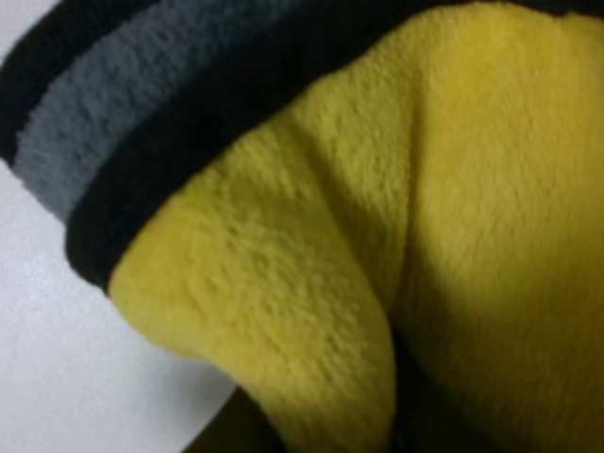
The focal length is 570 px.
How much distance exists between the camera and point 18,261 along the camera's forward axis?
0.129 meters

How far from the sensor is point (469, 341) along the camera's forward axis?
4.33 inches

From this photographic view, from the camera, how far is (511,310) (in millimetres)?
110

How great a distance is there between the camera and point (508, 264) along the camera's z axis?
10.9 cm

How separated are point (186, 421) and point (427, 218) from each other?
0.070m

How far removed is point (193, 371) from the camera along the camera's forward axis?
12.8cm

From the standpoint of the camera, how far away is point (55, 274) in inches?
5.05

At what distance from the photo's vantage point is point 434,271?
0.109 meters

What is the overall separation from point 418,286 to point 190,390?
5.6cm

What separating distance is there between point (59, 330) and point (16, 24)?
0.220 ft

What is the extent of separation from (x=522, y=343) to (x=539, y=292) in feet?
0.034

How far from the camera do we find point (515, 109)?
110mm

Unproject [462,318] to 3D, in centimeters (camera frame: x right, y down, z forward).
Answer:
(3.1, 1.8, 11.0)

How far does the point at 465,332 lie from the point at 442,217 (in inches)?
0.88

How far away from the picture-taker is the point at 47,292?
0.423 feet

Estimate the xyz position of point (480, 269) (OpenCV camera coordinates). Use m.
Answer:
(0.034, 0.009, 0.108)

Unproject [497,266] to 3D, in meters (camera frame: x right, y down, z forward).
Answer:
(0.037, 0.008, 0.109)
